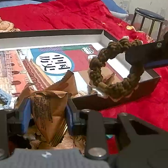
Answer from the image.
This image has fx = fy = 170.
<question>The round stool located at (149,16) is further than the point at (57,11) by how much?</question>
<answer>73.8 cm.</answer>
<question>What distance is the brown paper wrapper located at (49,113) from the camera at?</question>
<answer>13.8 cm.</answer>
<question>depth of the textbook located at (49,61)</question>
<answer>34.2 cm.</answer>
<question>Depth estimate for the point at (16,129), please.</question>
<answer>9.5 cm.</answer>
